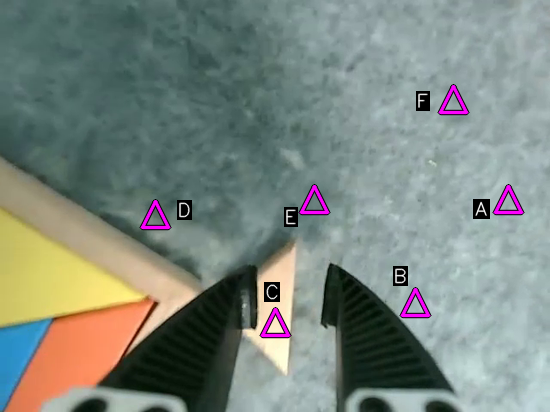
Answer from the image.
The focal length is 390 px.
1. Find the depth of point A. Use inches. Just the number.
5.3
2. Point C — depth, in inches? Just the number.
5.2
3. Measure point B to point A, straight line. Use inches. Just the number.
1.9
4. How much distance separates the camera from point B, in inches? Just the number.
5.6
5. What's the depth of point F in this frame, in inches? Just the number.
5.0
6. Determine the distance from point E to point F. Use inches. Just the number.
2.2
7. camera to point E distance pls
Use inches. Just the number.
5.2
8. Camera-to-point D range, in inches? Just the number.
5.2
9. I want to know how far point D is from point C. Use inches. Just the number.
2.2
